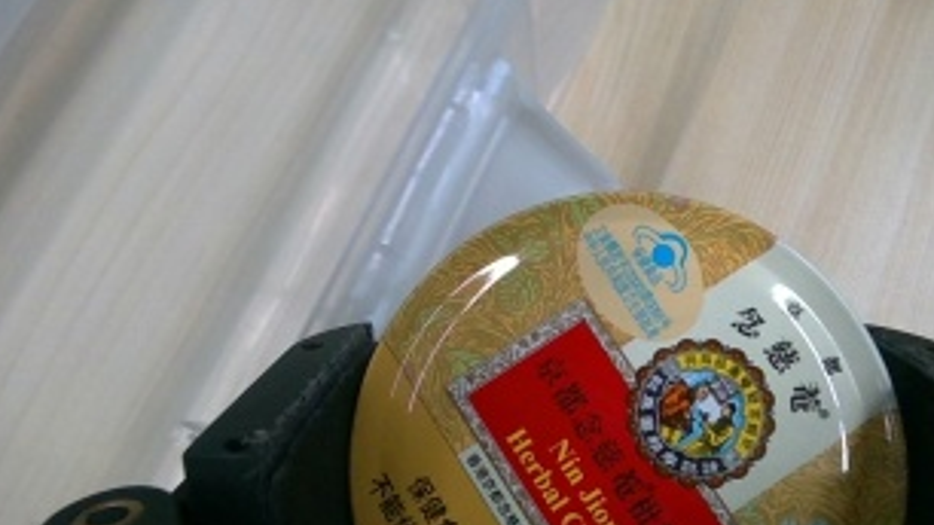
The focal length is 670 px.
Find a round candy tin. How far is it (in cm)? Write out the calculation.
Pixel: (630, 453)
Opposite edges: (355, 439), (901, 439)
Size in pixels = 901 - 355 = 546 px
True size ≈ 6.7 cm
Distance from the camera = focal length * true size / size in pixels = 670 * 6.7 / 546 = 8.2 cm
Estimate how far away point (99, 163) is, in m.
0.241
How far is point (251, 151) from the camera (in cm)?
24.1
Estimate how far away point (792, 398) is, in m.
0.079
